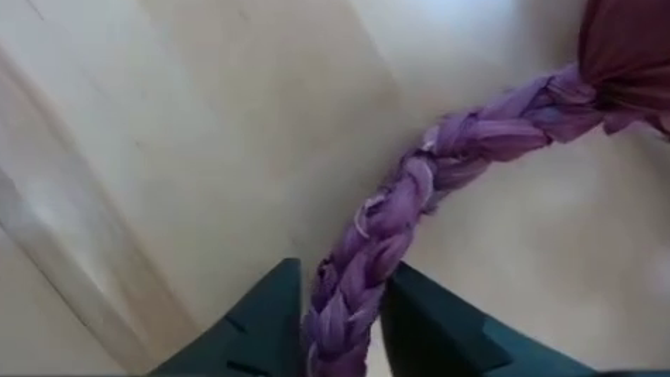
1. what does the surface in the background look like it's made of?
light wood
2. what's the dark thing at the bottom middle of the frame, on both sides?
the gripper's fingers
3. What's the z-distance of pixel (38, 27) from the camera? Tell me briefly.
Somewhere near 0.095 meters.
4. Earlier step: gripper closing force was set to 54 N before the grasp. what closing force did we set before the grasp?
The closing force was set to 54 N.
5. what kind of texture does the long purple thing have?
braided, like a plait
